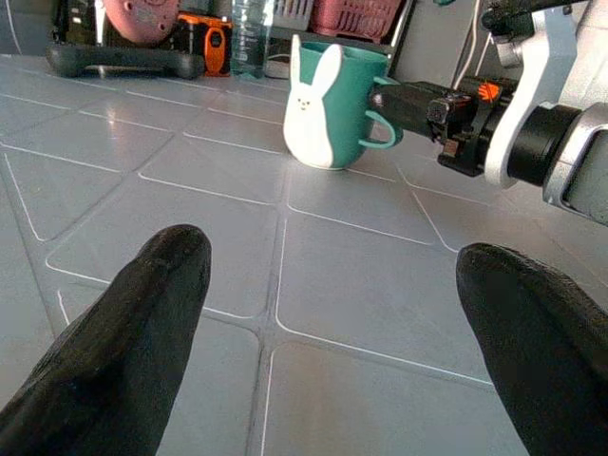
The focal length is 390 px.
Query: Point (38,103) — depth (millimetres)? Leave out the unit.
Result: 362
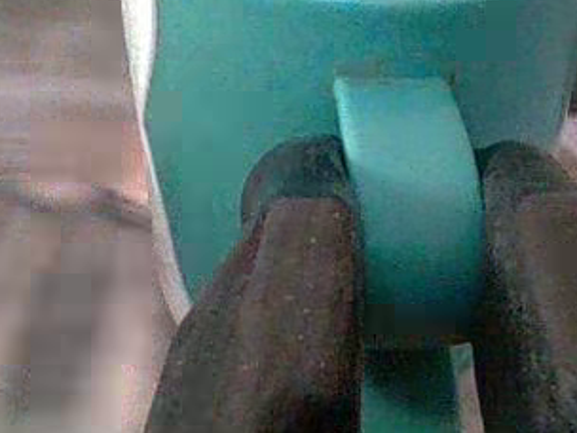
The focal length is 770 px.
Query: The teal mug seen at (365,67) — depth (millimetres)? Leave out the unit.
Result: 92
